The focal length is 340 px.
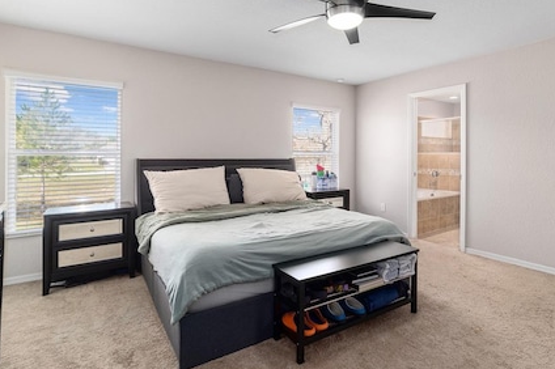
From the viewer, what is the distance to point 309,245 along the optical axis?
8.07 ft

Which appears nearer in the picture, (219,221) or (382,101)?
(219,221)

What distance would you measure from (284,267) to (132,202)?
2.42 metres

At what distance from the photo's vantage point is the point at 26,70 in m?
3.52

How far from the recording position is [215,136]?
4.42m

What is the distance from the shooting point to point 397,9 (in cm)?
204

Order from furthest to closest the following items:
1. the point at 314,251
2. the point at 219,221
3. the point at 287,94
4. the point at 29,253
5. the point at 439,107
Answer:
the point at 439,107
the point at 287,94
the point at 29,253
the point at 219,221
the point at 314,251

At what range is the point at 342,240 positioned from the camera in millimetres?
2588

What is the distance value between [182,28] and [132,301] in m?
2.47

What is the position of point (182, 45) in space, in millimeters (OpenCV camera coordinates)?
(-998, -1540, 3771)

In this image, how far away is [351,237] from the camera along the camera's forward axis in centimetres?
264

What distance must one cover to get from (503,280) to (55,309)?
3913 millimetres

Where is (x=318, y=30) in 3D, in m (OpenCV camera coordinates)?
(0.41, -1.48, 3.10)

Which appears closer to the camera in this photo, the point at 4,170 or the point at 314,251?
the point at 314,251

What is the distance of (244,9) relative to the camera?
2762 mm

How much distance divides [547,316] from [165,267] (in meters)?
2.82

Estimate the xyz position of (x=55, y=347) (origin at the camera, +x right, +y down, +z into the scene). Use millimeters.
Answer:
(-1367, 1015, 2491)

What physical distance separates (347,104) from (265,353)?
4.26 m

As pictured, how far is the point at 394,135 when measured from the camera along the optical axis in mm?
4883

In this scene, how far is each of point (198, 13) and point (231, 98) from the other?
5.31ft

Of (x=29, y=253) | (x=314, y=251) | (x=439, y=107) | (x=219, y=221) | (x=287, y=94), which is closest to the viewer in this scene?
(x=314, y=251)

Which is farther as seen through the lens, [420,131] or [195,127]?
[420,131]

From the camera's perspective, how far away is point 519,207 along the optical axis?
3414 mm
